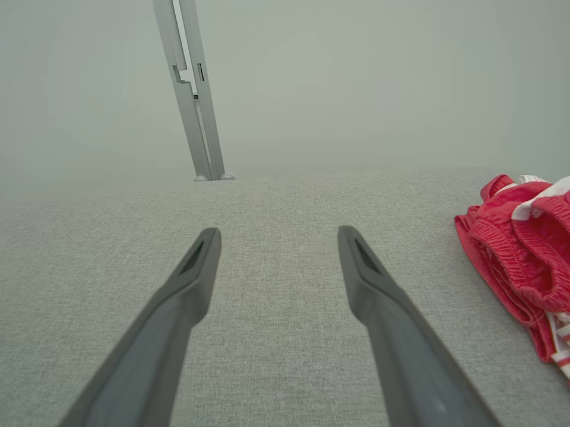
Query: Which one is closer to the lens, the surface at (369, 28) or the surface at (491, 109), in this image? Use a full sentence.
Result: Of the surface at (369, 28) and the surface at (491, 109), the shallower in depth is the surface at (369, 28).
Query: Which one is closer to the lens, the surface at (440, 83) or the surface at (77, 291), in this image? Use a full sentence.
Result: Of the surface at (440, 83) and the surface at (77, 291), the shallower in depth is the surface at (77, 291).
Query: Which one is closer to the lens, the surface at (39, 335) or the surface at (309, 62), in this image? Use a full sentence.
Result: Of the surface at (39, 335) and the surface at (309, 62), the shallower in depth is the surface at (39, 335).
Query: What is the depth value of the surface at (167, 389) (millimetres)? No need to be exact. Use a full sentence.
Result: The distance from the camera to the surface at (167, 389) is 64 mm.
